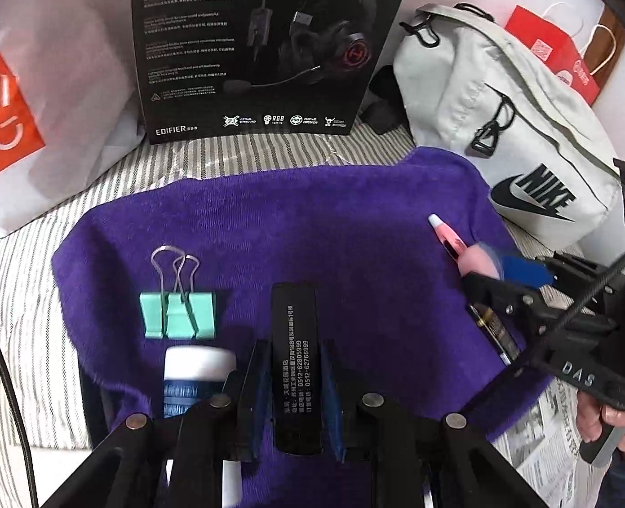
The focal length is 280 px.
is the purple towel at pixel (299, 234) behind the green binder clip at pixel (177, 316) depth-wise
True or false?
True.
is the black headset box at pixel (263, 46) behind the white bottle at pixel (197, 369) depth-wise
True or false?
True.
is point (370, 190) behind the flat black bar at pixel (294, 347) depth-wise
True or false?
True.
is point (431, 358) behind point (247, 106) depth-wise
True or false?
False.
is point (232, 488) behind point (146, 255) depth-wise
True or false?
False.
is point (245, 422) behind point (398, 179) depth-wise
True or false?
False.
